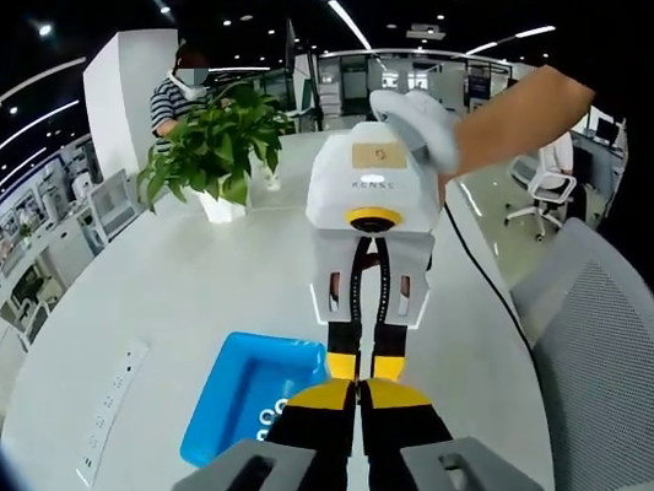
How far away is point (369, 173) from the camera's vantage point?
0.11m

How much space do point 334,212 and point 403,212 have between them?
0.03 meters

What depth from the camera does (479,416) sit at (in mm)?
196

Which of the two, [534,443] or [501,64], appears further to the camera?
[501,64]

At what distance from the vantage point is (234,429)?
225 millimetres

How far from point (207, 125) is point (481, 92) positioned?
595.5 centimetres

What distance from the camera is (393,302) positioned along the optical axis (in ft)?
0.54

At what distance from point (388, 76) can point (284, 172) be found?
5443 millimetres

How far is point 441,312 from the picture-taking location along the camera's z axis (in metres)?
0.33

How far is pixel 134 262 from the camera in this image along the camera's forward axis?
0.57 meters

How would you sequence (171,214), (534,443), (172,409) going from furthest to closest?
(171,214), (172,409), (534,443)

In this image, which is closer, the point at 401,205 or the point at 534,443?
the point at 401,205

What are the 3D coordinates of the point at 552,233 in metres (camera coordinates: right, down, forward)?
(1.880, -0.138, 1.573)

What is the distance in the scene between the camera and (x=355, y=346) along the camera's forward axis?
164 mm

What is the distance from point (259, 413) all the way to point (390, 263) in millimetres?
225

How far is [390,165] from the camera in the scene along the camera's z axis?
0.11 m

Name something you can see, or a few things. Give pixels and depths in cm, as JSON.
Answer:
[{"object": "container", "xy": [247, 392], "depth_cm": 26.5}]

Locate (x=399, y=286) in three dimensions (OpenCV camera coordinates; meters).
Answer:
(0.048, 0.027, 0.166)
